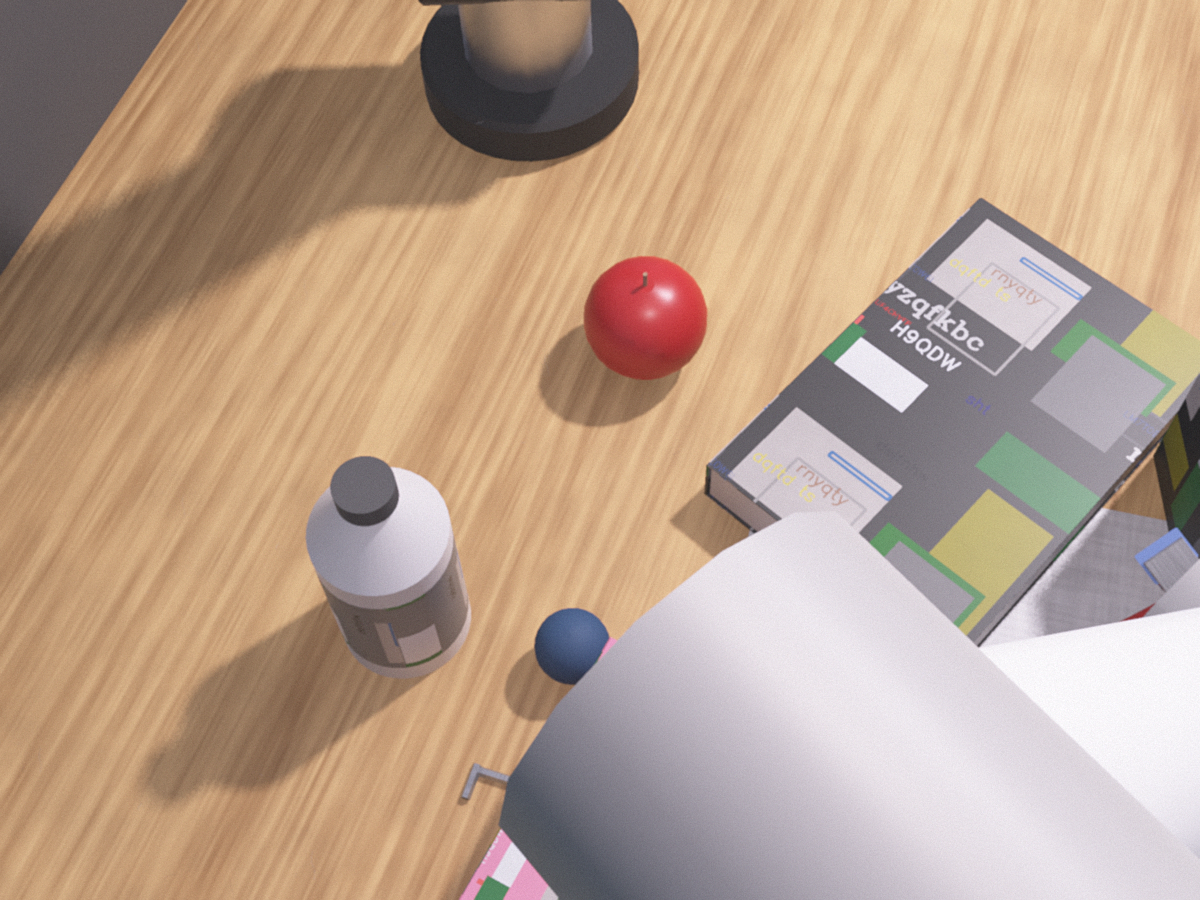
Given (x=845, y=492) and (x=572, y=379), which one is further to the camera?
(x=572, y=379)

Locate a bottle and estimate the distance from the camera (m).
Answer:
(389, 568), 0.749 m

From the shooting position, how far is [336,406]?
3.052 ft

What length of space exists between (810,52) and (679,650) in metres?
0.806

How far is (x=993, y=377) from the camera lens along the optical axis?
887mm

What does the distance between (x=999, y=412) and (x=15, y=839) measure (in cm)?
56.3

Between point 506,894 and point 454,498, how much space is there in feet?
0.868

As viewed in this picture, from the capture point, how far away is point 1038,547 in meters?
0.836

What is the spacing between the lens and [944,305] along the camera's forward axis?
91.2 cm

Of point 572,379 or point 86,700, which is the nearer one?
point 86,700

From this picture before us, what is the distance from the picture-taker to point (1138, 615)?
29.43 inches

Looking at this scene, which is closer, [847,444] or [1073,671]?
[1073,671]

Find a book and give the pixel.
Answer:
(969, 417)

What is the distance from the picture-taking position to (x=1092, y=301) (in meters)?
0.910

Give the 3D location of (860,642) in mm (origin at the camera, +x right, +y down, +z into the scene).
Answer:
(52, 39, 322)

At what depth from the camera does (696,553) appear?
87.8 cm

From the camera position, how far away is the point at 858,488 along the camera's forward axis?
855 mm

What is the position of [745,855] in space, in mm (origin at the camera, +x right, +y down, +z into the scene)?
(28, 77, 305)

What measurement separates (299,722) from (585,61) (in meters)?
0.448
